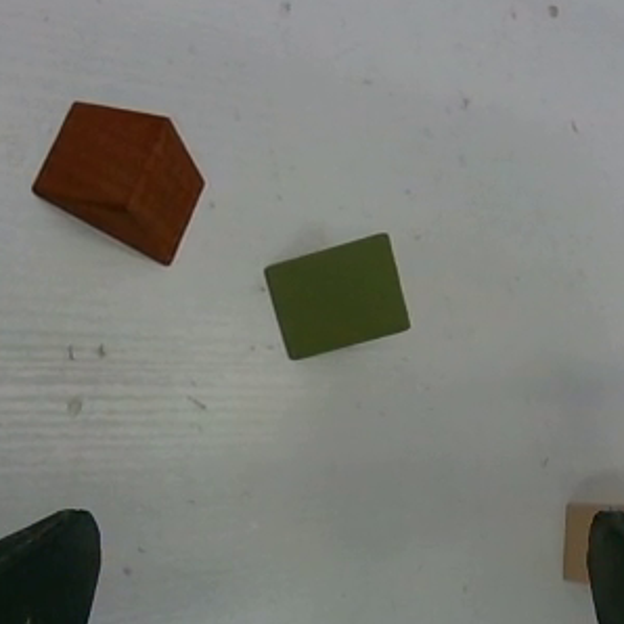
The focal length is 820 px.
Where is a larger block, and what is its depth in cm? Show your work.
Location: (118, 170)
Edge pixels: (56, 137), (195, 206)
Apparent span = √((195 − 56)² + (206 − 137)²) = 155 px
Physical span ≈ 3.9 cm
Depth = focal length × physical span ÷ apparent span = 820 × 3.9 ÷ 155 = 20.6 cm
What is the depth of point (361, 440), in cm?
26.0
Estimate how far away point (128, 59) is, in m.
0.222
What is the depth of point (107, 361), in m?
0.214
